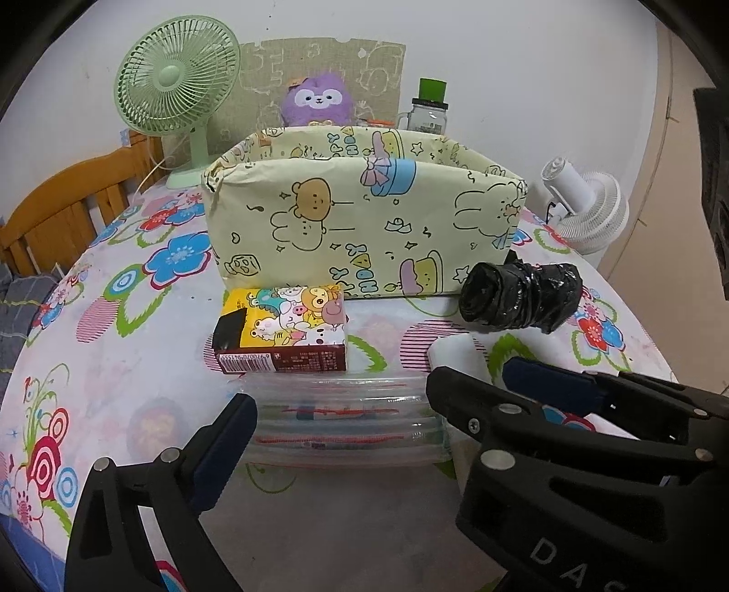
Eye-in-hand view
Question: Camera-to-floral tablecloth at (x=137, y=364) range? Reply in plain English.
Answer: The camera sees the floral tablecloth at (x=137, y=364) at a depth of 14.1 cm.

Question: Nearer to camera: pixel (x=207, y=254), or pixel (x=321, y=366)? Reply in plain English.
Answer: Depth-wise, of pixel (x=207, y=254) and pixel (x=321, y=366), the nearer is pixel (x=321, y=366).

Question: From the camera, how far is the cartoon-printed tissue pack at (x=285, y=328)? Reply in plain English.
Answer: The distance from the camera to the cartoon-printed tissue pack at (x=285, y=328) comes out to 14.4 cm.

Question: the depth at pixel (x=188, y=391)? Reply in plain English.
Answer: Pixel (x=188, y=391) is at a depth of 13.6 cm.

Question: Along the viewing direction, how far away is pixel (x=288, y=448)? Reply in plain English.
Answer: The estimated depth of pixel (x=288, y=448) from the camera is 12.2 cm.

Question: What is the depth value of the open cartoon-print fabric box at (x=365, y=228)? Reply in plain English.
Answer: The z-distance from the camera to the open cartoon-print fabric box at (x=365, y=228) is 15.0 cm.

